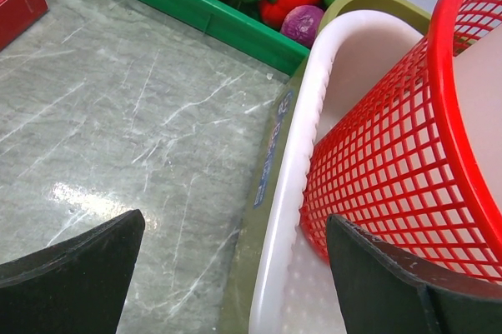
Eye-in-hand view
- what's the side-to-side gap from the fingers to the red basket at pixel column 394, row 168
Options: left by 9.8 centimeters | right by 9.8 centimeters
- right by 9.8 centimeters
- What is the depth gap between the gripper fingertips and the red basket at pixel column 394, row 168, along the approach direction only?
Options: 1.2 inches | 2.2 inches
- 2.2 inches
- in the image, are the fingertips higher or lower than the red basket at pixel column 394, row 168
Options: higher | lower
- lower
